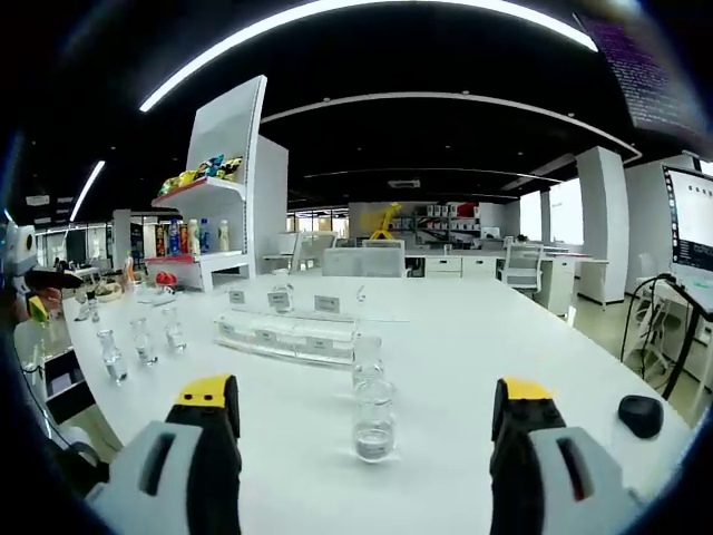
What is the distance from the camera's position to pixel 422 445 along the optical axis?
20.1cm

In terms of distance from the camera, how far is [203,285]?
894 mm

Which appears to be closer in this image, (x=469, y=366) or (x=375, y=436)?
(x=375, y=436)

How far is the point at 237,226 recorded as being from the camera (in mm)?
1174

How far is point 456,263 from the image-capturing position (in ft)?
7.83

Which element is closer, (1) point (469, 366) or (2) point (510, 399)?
(2) point (510, 399)

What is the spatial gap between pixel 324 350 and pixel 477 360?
0.910ft

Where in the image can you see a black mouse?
[641,415]

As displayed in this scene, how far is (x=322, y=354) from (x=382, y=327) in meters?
0.21

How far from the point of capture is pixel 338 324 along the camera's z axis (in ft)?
1.37

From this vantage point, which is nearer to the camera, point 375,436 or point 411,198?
point 375,436

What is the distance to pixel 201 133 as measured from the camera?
1.21m

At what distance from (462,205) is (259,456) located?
5872 millimetres

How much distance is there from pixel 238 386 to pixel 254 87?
1.64 metres

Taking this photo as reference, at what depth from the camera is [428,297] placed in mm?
833

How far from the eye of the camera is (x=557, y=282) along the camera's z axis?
2.14 metres

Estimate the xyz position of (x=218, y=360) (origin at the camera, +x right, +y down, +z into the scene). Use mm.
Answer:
(-284, 177, 365)

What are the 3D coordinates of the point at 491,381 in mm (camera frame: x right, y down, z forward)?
(198, 178, 302)

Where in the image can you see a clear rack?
[287,337]
